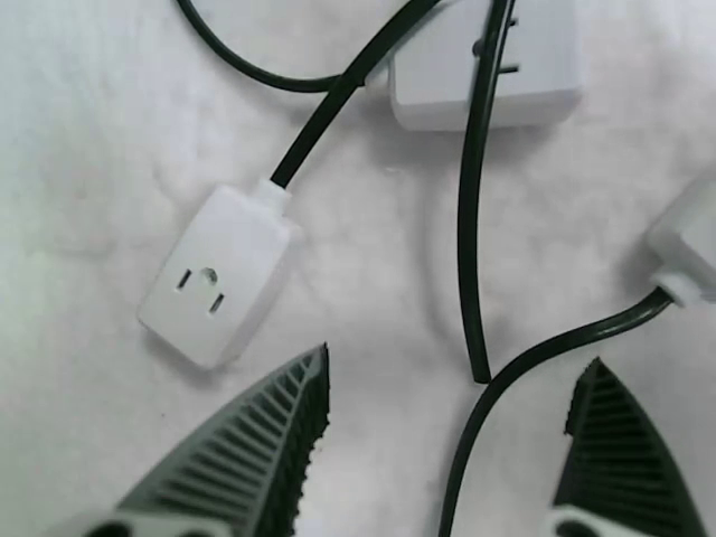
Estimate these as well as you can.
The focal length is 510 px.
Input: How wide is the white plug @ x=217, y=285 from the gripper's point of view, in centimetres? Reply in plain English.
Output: The breadth of the white plug @ x=217, y=285 is about 2.8 cm.
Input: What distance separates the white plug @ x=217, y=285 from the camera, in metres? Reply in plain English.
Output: Seen from the camera, the white plug @ x=217, y=285 lies at a depth of 0.127 m.
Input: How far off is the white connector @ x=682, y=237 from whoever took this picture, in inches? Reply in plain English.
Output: Looking through the camera, the white connector @ x=682, y=237 is about 4.8 in away.
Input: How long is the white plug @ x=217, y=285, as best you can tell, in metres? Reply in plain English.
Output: The longest side of the white plug @ x=217, y=285 is approximately 0.049 m.
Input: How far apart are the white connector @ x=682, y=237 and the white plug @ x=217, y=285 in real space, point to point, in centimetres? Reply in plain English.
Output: The straight-line distance between the white connector @ x=682, y=237 and the white plug @ x=217, y=285 is 11.3 cm.
